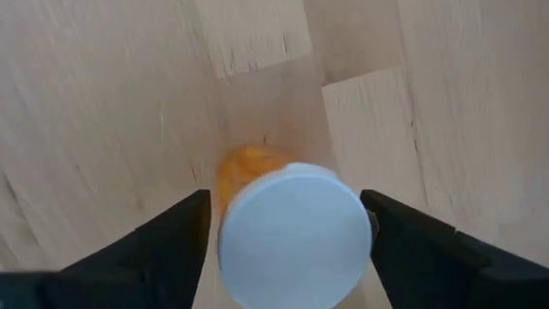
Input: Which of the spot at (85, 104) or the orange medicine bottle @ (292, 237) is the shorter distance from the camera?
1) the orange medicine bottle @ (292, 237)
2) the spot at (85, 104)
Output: 1)
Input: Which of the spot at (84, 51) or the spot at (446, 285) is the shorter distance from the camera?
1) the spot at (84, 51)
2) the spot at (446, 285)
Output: 2)
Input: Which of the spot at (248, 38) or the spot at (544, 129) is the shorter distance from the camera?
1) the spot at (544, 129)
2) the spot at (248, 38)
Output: 2)
